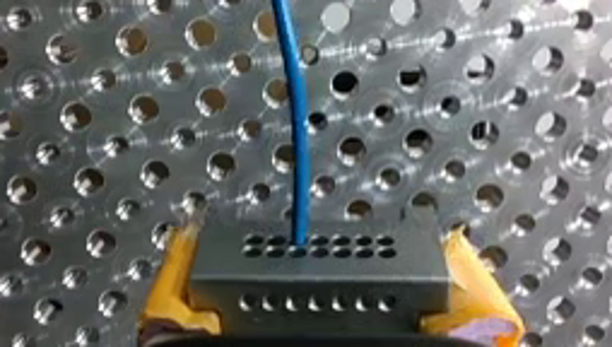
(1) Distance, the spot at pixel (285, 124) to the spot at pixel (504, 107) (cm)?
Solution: That's roughly 6.6cm.
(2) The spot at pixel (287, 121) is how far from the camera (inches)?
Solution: 8.5in.
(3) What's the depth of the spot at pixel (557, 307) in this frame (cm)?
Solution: Its depth is about 23.8cm.
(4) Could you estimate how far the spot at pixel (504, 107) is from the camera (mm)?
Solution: The camera is 216mm from the spot at pixel (504, 107).
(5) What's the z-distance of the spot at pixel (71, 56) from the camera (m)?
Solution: Roughly 0.211m.
